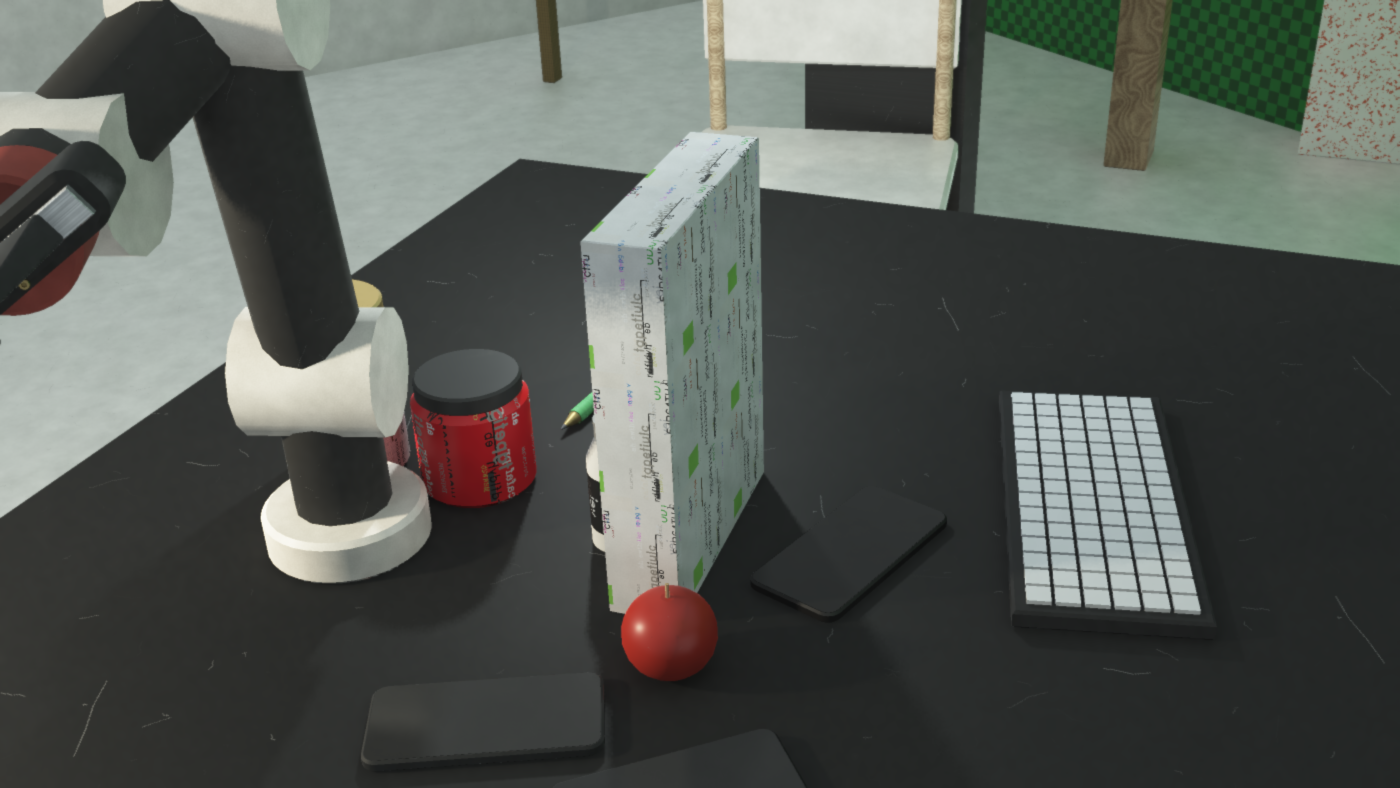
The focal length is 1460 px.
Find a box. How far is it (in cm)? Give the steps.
Pixel: (677, 362)
Endpoints: (669, 153), (675, 584)
Size in pixels = sqrt((675 - 669)^2 + (584 - 153)^2) = 431 px
Real size ≈ 28.7 cm
Depth = focal length * real size / size in pixels = 1460 * 28.7 / 431 = 97.2 cm
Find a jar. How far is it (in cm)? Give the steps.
Pixel: (473, 428)
Endpoints: (462, 350), (484, 506)
Size in pixels = sqrt((484 - 462)^2 + (506 - 350)^2) = 158 px
Real size ≈ 12.2 cm
Depth = focal length * real size / size in pixels = 1460 * 12.2 / 158 = 112.7 cm
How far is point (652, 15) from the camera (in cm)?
491.6
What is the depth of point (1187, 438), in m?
1.172
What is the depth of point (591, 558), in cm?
105.7
